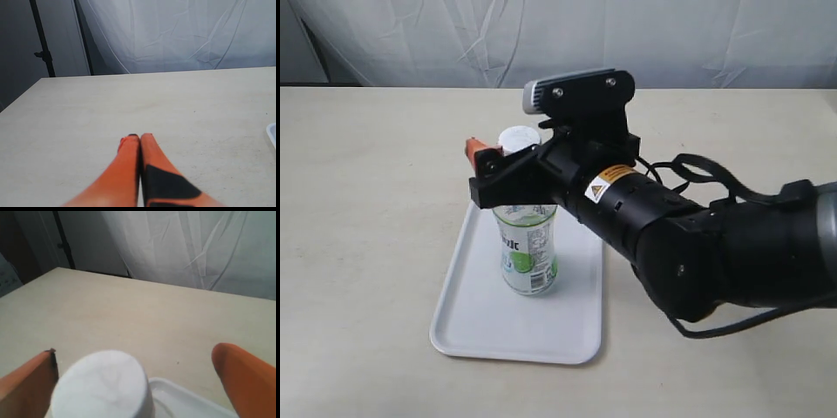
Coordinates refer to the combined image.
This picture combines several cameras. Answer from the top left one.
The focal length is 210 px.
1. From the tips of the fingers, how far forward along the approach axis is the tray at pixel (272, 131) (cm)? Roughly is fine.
26 centimeters
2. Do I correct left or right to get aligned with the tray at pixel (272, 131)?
Right
